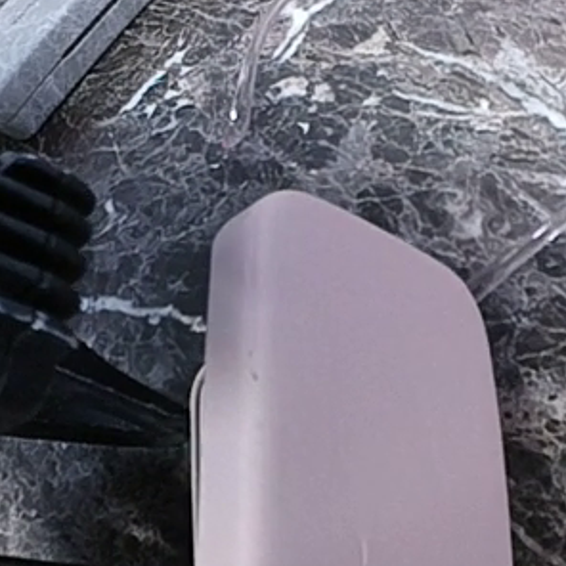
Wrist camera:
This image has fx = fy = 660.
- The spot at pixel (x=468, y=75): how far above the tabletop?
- Roughly 0.0 inches.
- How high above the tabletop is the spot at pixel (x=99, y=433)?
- Roughly 0.7 inches.
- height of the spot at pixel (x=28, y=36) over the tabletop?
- Roughly 1.4 inches.
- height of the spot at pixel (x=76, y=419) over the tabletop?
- Roughly 1.0 inches.
